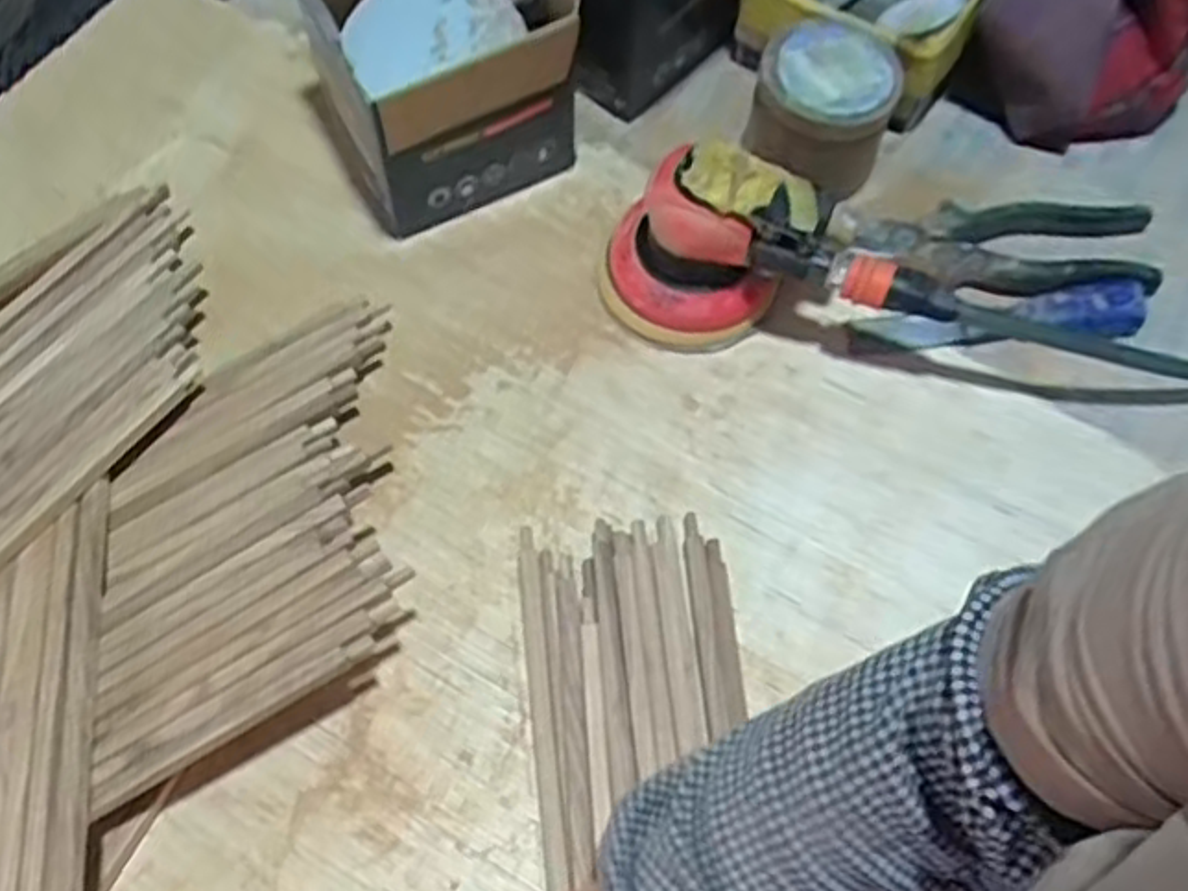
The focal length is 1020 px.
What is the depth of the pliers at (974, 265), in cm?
62.7
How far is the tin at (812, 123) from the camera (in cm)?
64.1
